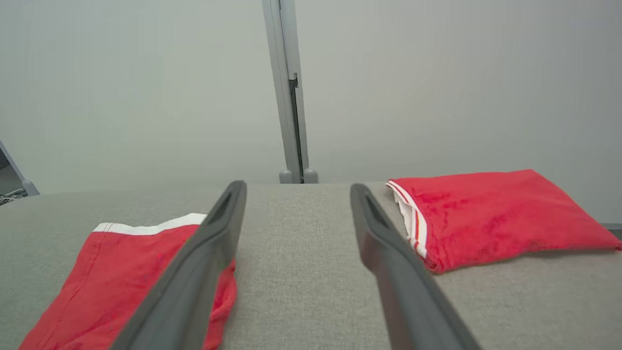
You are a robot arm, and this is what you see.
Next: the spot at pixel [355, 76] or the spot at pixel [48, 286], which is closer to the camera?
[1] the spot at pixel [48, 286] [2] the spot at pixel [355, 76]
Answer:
1
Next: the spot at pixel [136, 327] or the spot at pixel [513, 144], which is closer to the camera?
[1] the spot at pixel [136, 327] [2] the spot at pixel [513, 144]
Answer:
1
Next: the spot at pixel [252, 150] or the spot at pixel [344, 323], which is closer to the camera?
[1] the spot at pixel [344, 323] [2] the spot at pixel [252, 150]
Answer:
1
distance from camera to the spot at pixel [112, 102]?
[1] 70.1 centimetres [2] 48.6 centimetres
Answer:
1
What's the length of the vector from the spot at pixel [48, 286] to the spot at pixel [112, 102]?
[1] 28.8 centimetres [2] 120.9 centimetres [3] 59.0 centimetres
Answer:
3
